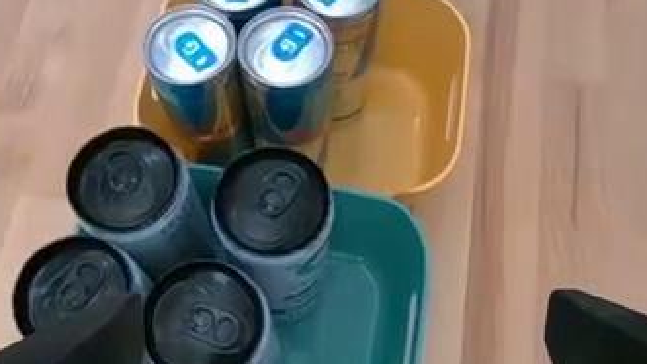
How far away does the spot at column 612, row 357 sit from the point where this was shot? about 9.1 cm
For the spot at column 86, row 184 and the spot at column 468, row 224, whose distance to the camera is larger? the spot at column 468, row 224
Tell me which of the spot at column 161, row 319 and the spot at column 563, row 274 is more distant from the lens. the spot at column 563, row 274
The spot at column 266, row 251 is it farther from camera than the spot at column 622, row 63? no
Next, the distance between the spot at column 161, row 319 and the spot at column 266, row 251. about 5.5 cm
